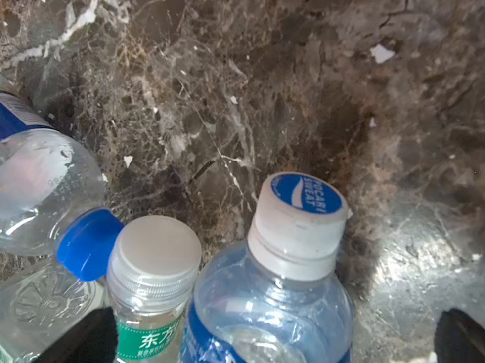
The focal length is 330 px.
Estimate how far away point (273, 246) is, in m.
0.105
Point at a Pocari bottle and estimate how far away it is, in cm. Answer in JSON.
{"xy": [269, 314], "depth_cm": 10.6}
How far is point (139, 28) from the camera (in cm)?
16.9
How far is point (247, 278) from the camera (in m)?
0.112
